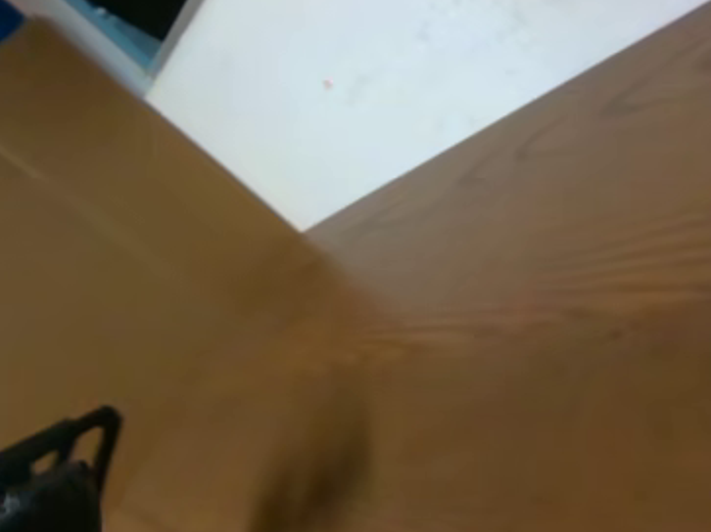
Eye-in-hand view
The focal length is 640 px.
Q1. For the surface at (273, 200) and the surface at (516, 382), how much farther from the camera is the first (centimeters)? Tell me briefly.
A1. 73.0 cm.

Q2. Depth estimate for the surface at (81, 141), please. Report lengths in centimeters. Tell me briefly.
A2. Roughly 101.5 cm.

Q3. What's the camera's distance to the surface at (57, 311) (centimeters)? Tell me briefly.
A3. 97.3 cm from the camera.

